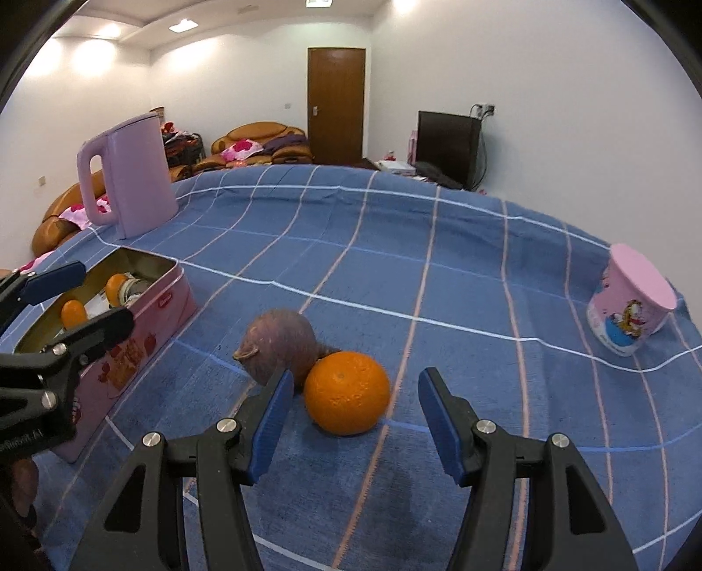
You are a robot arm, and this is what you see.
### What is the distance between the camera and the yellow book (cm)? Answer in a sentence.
I can't spot any yellow book.

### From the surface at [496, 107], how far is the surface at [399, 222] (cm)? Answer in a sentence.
The actual distance between the surface at [496, 107] and the surface at [399, 222] is close to 143.9 centimeters.

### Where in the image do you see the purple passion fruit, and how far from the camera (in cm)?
[281, 346], 13.5 centimeters

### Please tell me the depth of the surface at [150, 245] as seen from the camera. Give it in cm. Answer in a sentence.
Seen from the camera, the surface at [150, 245] lies at a depth of 31.7 centimeters.

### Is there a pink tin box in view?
yes

